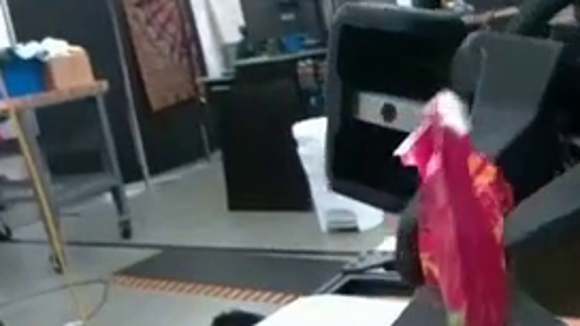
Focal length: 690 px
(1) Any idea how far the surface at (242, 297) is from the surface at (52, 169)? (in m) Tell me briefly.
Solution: approx 1.92 m
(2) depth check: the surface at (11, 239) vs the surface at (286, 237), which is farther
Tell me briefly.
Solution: The surface at (11, 239) is deeper.
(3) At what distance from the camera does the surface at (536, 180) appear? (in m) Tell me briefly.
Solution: I'd estimate 0.16 m.
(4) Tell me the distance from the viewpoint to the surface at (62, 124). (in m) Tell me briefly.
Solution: About 4.62 m from the camera.
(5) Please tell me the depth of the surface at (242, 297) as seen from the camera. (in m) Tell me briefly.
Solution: Somewhere near 3.32 m.
